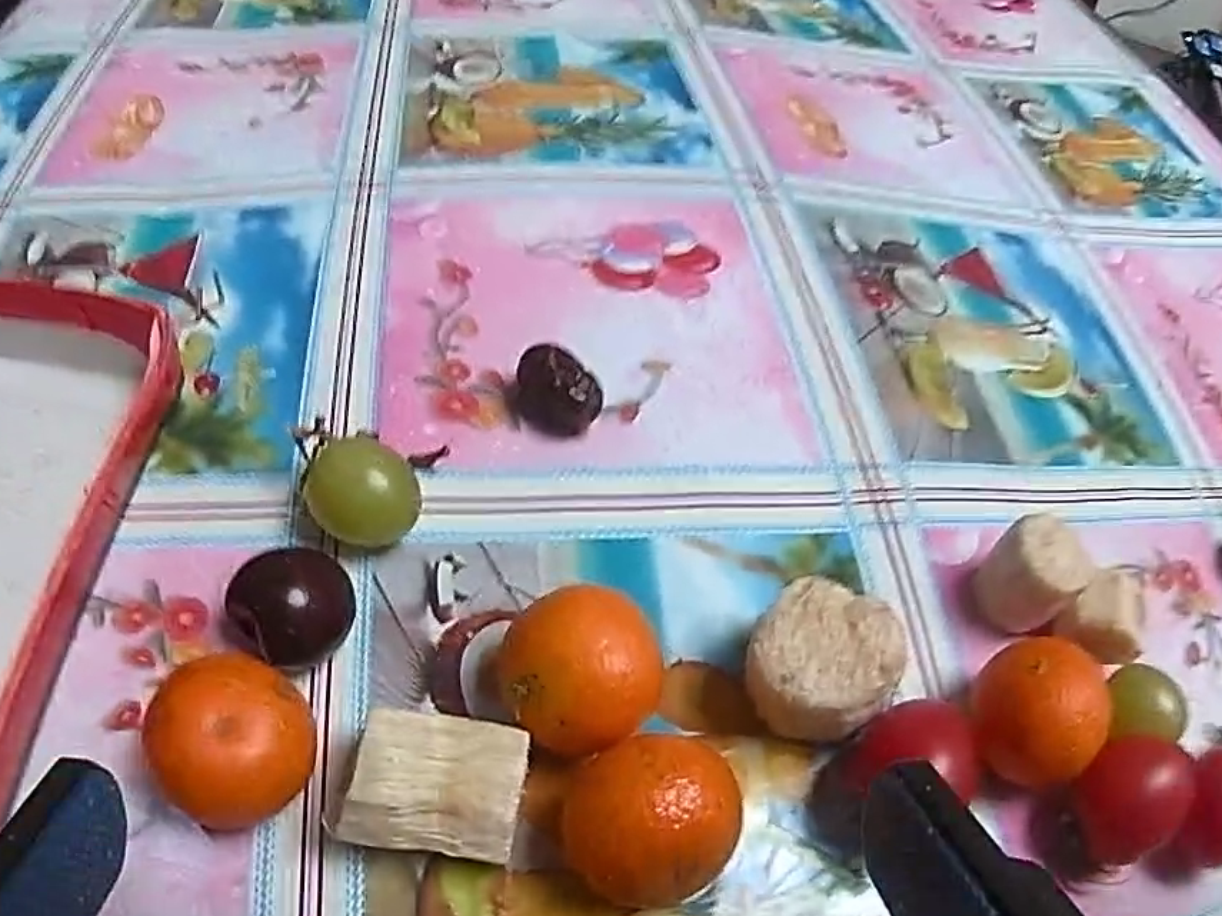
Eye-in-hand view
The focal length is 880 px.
Which horizontal direction in the image must a gripper holding the tomato at (1135, 796) go to deliver it to the green grape at (358, 488), right or left? Left.
Would 'it's to the right of the green grape at (358, 488)' be a correct hint for locating the orange at (651, 816) in this photo? Yes.
Would 'it's to the right of the orange at (651, 816)' be a correct hint for locating the tomato at (1135, 796) in this photo? Yes.
